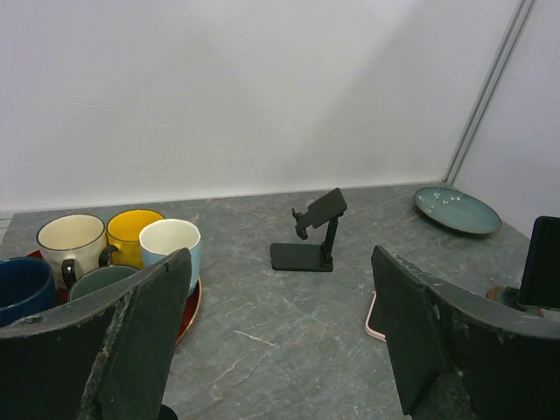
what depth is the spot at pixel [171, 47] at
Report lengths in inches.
24.9

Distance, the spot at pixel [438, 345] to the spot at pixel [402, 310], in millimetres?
25

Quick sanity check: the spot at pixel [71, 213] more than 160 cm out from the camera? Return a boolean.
False

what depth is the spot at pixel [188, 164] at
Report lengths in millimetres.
766

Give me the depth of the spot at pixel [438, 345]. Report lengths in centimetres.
8.5

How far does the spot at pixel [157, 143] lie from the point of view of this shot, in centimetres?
71.6

